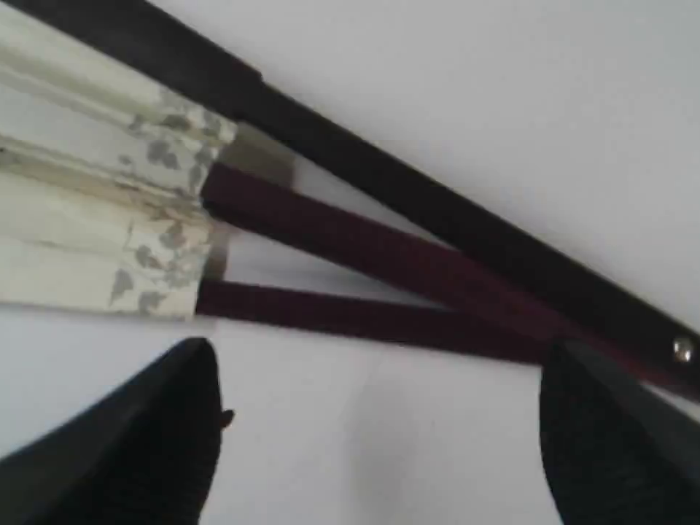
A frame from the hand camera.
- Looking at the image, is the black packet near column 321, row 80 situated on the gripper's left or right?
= not found
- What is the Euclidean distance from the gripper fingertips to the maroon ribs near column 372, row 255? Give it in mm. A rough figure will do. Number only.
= 39
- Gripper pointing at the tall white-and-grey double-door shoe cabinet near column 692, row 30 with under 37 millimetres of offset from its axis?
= not visible
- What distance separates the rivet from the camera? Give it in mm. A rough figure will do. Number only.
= 149
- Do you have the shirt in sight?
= no
